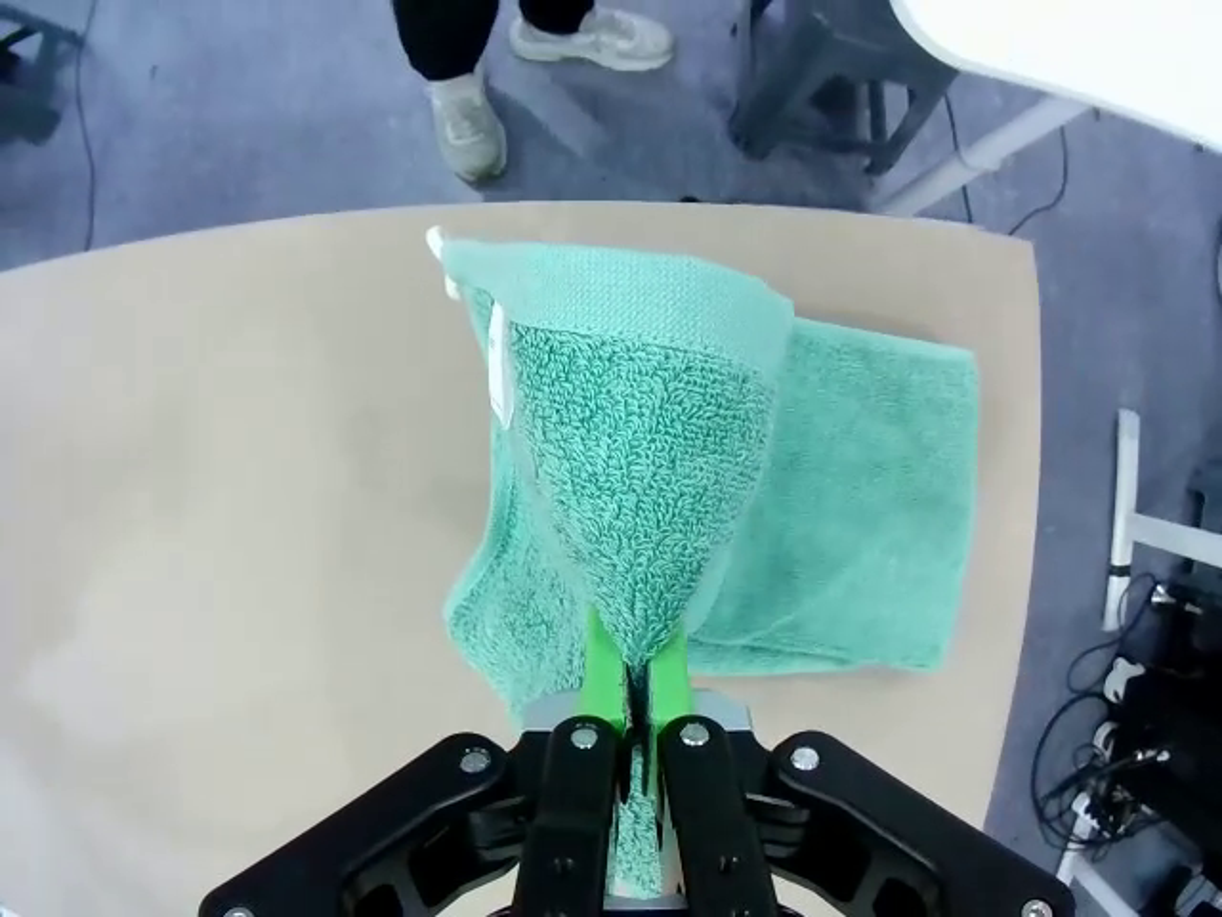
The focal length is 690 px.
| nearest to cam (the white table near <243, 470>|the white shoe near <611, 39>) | The white table |
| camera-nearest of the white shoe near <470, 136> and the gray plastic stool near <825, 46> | The gray plastic stool |
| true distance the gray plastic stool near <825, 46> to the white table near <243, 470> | 87.7 cm |
